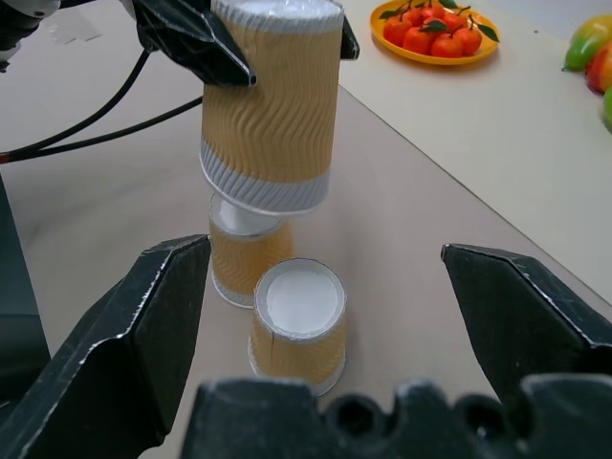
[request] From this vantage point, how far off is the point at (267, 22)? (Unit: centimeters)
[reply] around 13.7 centimeters
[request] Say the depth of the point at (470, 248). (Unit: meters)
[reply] around 0.091 meters
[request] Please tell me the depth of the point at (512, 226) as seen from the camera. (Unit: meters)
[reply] around 0.366 meters
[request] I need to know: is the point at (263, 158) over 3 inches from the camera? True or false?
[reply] true
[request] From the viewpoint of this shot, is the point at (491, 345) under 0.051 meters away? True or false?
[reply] false
